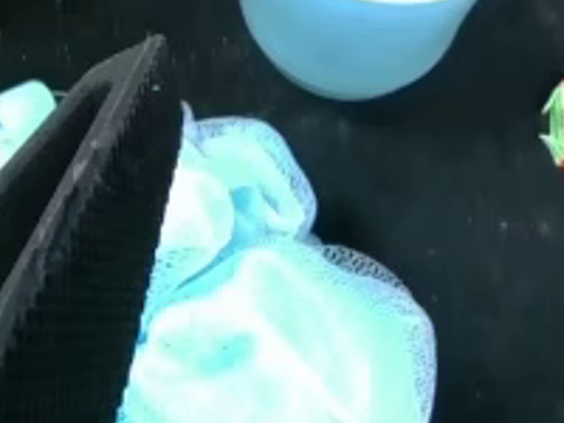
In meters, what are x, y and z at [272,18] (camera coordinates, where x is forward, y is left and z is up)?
(0.276, 0.002, 0.059)

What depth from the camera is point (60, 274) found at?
0.287 ft

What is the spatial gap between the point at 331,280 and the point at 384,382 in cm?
2.6

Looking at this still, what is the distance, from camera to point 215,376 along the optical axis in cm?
20.1

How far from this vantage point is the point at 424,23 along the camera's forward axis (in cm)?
24.7

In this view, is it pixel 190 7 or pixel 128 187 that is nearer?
pixel 128 187

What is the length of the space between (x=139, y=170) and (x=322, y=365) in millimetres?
109

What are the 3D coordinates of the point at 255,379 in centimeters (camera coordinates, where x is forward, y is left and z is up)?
(20.2, 0.4, -3.5)

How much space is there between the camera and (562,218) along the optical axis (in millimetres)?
309

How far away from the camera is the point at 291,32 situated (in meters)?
0.272

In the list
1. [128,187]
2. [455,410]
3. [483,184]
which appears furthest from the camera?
[483,184]

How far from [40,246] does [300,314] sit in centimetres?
12.2

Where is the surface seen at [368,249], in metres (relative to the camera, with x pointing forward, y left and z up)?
(0.303, -0.029, -0.012)

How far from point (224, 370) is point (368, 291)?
0.122 ft

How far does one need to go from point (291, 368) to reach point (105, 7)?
16.8cm

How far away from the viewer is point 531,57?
1.065ft

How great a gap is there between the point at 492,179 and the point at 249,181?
0.119m

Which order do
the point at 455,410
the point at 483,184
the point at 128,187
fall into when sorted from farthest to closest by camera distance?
the point at 483,184 > the point at 455,410 > the point at 128,187

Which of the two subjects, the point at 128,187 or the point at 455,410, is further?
the point at 455,410

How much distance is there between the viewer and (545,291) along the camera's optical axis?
0.990 feet

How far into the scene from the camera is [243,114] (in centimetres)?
31.2

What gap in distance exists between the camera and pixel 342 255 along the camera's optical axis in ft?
0.739
